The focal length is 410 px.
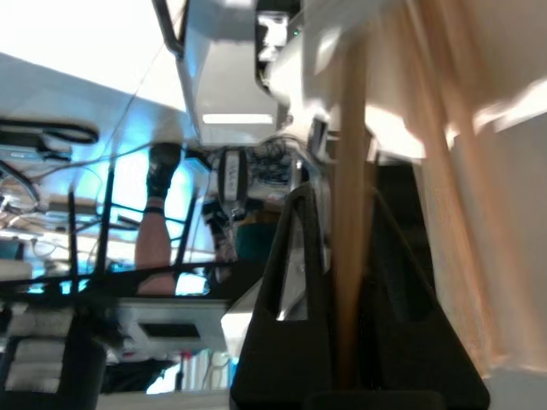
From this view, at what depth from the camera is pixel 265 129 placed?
75.3 centimetres

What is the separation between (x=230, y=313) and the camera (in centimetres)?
36.2

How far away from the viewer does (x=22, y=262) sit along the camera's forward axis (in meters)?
2.17

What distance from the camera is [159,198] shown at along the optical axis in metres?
1.36

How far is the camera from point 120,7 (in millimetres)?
818

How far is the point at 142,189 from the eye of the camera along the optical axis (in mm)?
1651

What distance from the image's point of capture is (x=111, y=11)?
0.83 metres

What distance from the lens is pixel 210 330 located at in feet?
1.27
